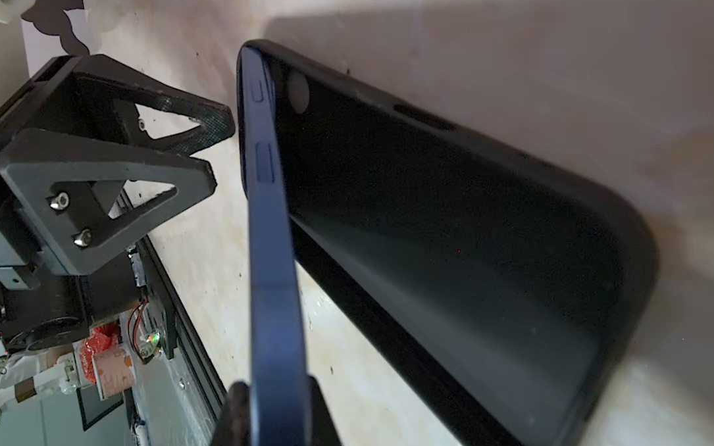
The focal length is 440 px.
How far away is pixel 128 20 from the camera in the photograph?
0.342 m

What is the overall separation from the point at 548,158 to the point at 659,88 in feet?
0.073

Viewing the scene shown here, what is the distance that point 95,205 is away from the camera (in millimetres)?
182

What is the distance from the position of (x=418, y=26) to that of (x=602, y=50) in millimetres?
43

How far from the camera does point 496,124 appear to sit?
10.5 centimetres

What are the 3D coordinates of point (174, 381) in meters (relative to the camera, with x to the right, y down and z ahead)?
(-0.197, 0.156, 0.470)

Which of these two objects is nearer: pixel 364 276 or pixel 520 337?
pixel 520 337

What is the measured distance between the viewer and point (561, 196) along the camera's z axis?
0.090 m

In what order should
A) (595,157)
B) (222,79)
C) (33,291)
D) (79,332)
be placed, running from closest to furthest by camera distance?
(595,157), (222,79), (33,291), (79,332)

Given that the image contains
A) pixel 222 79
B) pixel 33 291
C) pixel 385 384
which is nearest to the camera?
pixel 385 384

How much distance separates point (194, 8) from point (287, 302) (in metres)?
0.210

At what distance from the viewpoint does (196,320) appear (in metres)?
0.366

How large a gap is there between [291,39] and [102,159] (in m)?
0.087

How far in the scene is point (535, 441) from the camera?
0.111 metres

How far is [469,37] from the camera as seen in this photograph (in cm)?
10.3

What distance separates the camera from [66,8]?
21.85 inches

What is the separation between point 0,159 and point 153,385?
556mm

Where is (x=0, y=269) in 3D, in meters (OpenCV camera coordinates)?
(-0.156, 0.020, 0.174)

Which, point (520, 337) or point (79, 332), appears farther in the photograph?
point (79, 332)

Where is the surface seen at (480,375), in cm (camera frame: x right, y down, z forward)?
(2.7, 3.2, 11.8)

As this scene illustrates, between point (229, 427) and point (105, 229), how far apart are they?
0.143 meters

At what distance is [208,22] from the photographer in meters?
0.213

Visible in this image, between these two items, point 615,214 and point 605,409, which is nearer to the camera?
point 615,214
